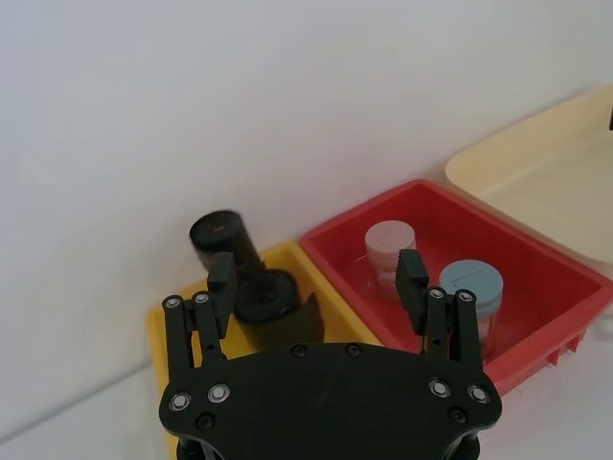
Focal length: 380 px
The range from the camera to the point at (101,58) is twenty-eight centimetres.
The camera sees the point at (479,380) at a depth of eleven centimetres.
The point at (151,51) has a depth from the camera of twenty-nine centimetres.
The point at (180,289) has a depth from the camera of forty centimetres.
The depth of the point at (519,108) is fifty-two centimetres.
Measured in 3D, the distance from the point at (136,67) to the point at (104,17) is four centimetres.
